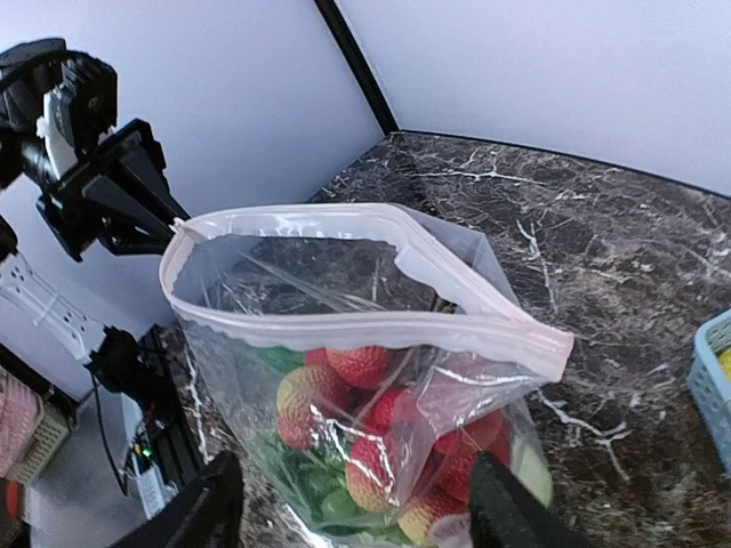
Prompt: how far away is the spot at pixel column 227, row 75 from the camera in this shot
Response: 0.684 meters

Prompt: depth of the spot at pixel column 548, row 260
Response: 0.439 meters

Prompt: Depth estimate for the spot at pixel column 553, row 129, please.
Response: 0.571 meters

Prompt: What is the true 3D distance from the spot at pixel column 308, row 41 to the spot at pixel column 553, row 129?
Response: 0.542 meters

